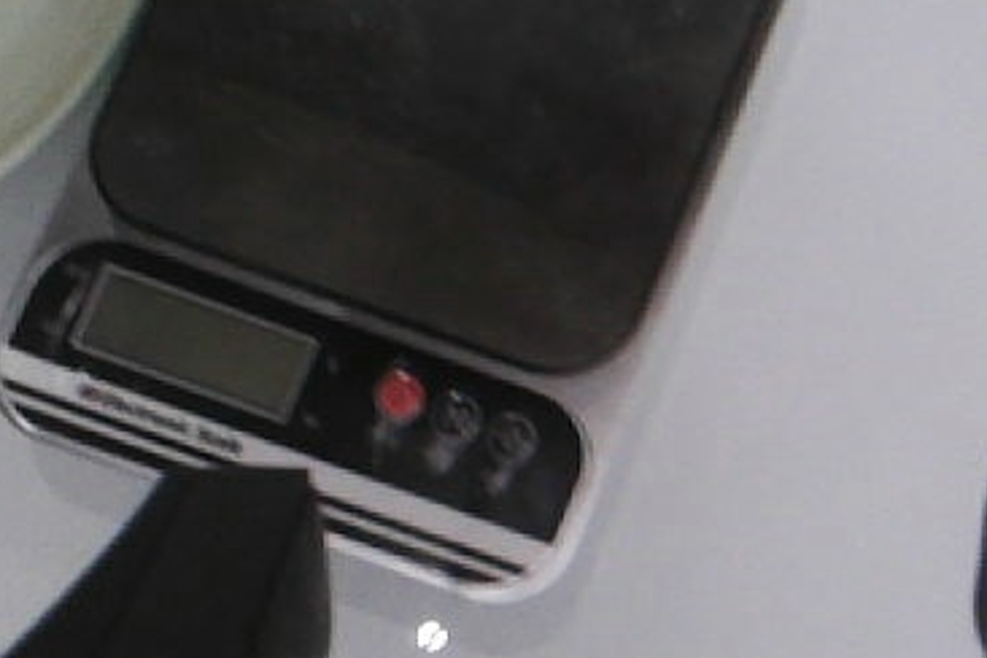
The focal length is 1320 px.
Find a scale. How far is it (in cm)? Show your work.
Position in the image: (443, 55)
Endpoints: (132, 35), (672, 239)
Apparent size = √((672 − 132)² + (239 − 35)²) = 577 px
Physical size ≈ 13.5 cm
Depth = focal length × physical size / apparent size = 1320 × 13.5 / 577 = 30.9 cm
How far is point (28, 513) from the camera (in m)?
0.336
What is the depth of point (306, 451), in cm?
31.7
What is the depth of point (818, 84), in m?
0.359
